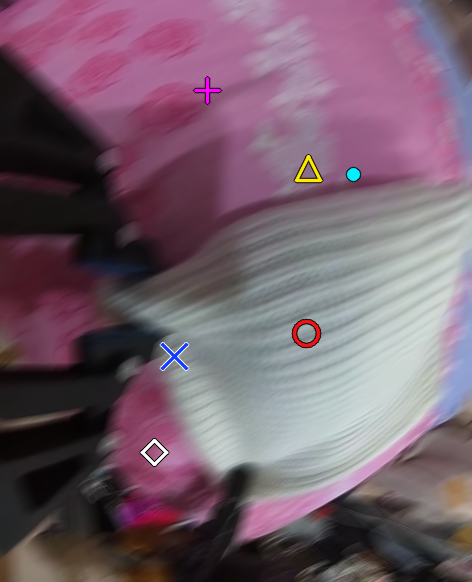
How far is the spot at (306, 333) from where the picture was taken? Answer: The spot at (306, 333) sits about 9.6 centimetres away.
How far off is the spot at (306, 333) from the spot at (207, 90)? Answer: About 13.5 centimetres.
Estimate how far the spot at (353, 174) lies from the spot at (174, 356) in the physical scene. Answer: Approximately 16.5 centimetres.
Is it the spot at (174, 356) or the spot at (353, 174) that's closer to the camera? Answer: The nearer one is the spot at (174, 356).
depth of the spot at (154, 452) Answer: It's about 16.5 centimetres away.
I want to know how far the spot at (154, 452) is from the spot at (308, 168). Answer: Roughly 24.1 centimetres.
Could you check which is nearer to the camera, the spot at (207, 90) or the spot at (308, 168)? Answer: The spot at (207, 90) is nearer.
